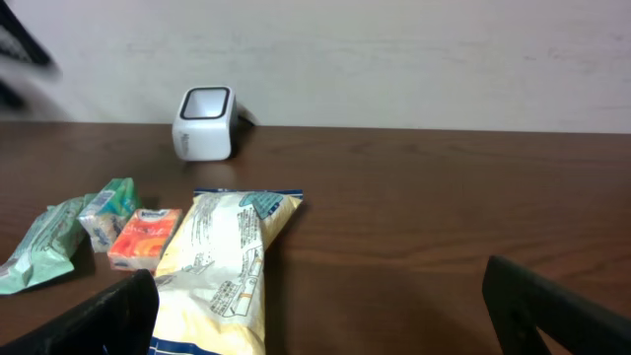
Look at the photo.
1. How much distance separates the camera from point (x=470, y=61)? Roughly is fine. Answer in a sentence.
The camera is 21 inches from point (x=470, y=61).
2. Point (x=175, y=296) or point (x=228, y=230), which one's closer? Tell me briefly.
Looks like point (x=175, y=296).
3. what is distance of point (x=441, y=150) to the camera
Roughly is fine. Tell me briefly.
21 inches from the camera.
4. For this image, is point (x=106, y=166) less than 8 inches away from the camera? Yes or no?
No
